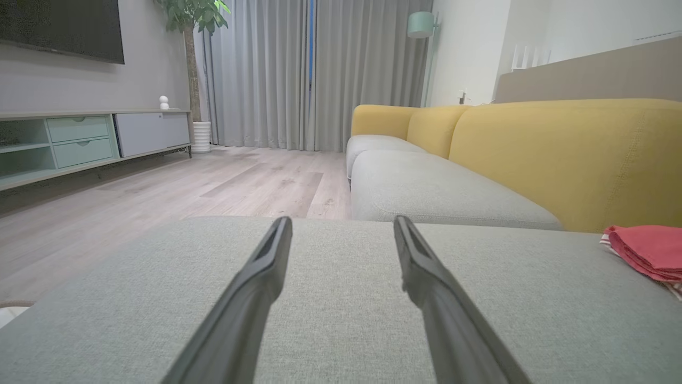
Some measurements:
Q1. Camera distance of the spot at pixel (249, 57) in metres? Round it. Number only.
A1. 3.4

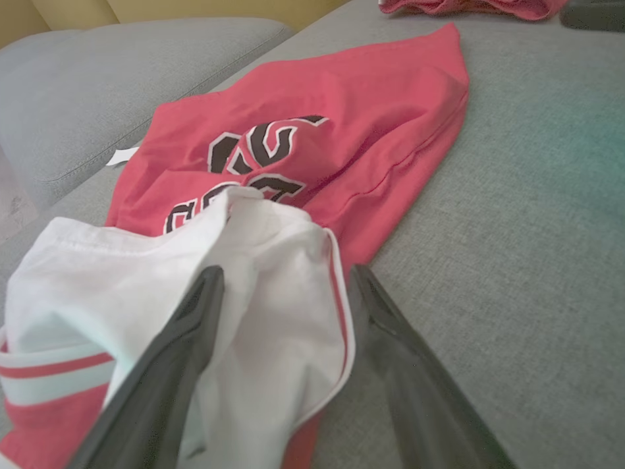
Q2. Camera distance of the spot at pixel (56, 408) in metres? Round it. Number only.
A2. 0.1

